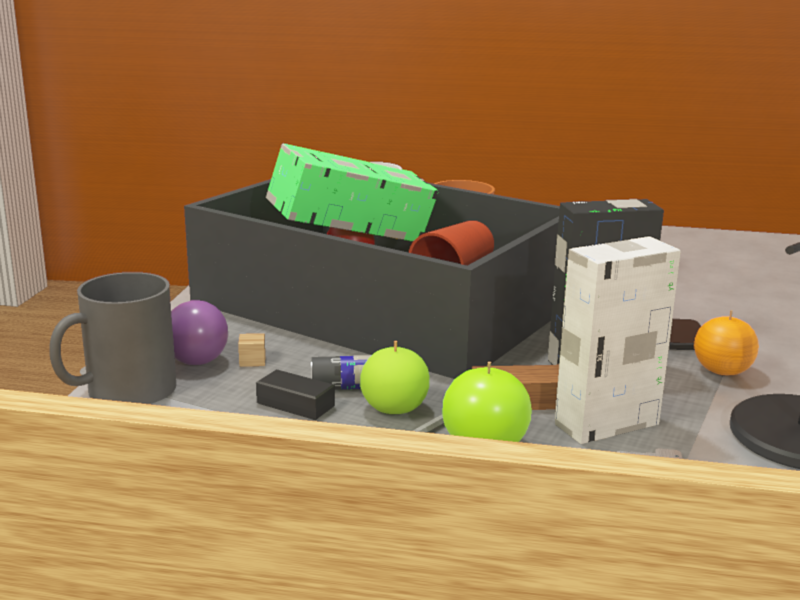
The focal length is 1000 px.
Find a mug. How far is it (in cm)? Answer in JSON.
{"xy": [122, 338], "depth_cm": 91.5}
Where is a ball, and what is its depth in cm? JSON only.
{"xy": [198, 332], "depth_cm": 99.3}
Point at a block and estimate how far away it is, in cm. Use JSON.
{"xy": [251, 350], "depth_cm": 102.3}
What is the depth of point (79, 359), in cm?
316.9
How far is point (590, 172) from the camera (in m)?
3.519
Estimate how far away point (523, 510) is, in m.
0.476
